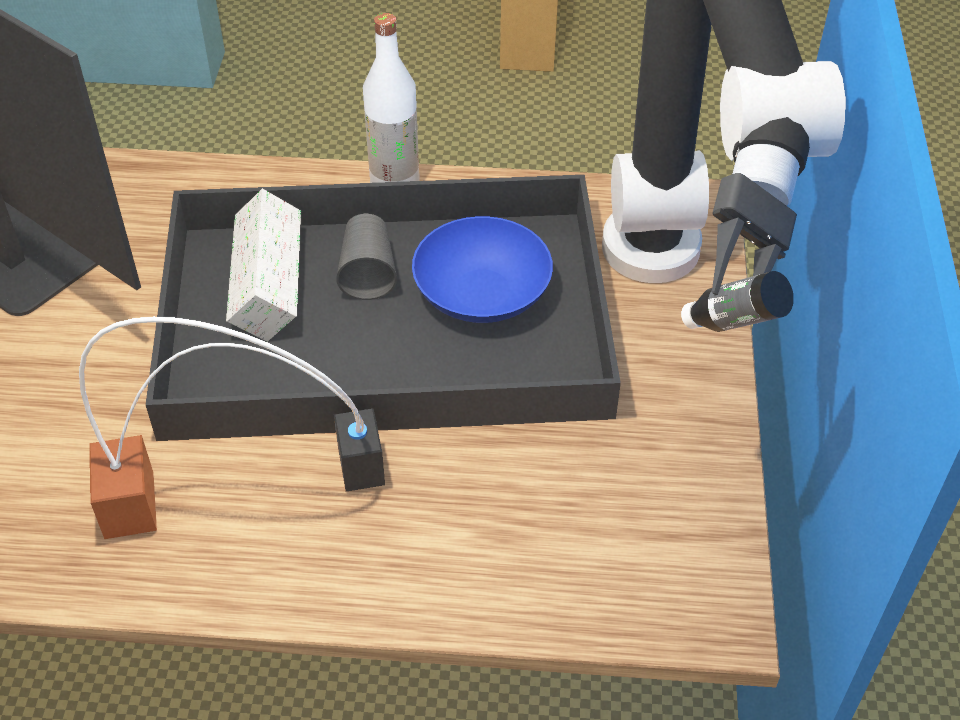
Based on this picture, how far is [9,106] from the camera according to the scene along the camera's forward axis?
1.619m

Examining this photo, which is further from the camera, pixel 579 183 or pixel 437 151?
pixel 437 151

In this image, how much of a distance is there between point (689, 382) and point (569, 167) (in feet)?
4.720

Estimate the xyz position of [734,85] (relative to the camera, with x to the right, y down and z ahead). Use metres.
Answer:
(0.295, -0.318, 1.522)

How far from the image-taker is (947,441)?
3.858ft

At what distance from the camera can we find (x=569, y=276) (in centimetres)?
189.9

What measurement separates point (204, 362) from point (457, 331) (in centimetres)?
34.9

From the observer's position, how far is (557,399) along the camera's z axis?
169.2 cm

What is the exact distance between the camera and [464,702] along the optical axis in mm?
2230

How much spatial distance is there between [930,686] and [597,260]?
3.352 feet

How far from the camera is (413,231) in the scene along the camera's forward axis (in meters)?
1.959

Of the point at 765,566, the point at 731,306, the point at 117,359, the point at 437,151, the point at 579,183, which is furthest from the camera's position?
the point at 437,151

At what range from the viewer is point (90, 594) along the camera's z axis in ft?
5.108

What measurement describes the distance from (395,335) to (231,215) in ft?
1.082

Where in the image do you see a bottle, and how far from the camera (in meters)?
[390,110], 1.875 meters

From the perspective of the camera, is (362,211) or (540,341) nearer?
(540,341)

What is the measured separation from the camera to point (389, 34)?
5.924 ft

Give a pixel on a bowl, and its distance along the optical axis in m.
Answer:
(482, 269), 1.902 m

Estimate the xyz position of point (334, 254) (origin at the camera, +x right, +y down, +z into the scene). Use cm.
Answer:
(-21.3, -15.5, 192.7)
